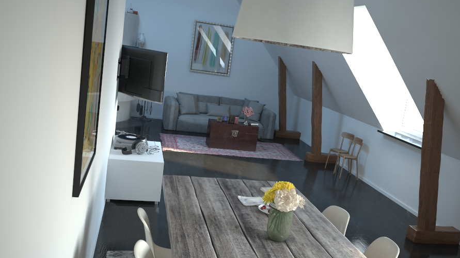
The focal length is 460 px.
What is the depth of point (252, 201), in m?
3.420
